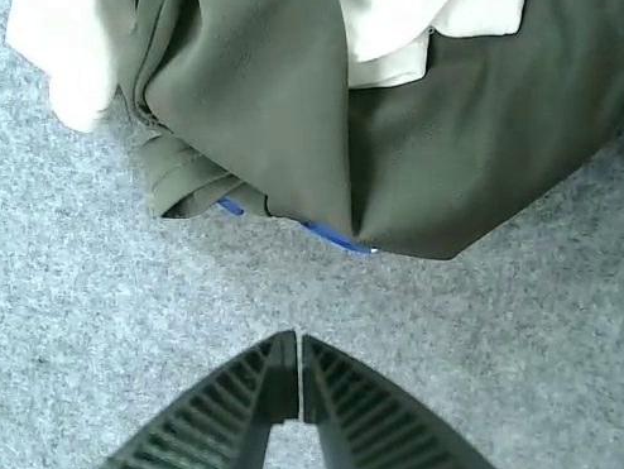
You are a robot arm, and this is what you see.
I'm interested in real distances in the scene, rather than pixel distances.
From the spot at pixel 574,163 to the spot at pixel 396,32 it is three inches.
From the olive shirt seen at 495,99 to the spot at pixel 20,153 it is nine inches.
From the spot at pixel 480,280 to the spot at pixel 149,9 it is six inches.
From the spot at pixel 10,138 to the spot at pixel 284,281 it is six inches.
